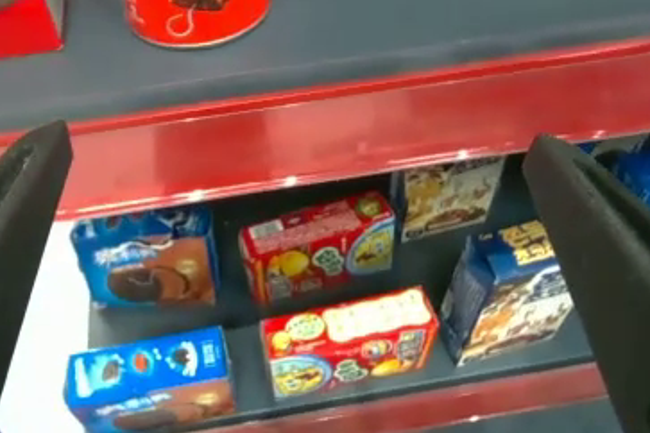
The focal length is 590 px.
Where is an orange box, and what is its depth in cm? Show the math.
Location: (341, 344)
Edge pixels: (267, 360), (438, 323)
Apparent size = sqrt((438 - 267)**2 + (360 - 323)**2) = 175 px
True size ~ 15.5 cm
Distance = focal length * true size / apparent size = 590 * 15.5 / 175 = 52.3 cm
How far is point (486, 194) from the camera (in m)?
0.639
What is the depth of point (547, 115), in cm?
25.2
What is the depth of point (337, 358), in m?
0.517
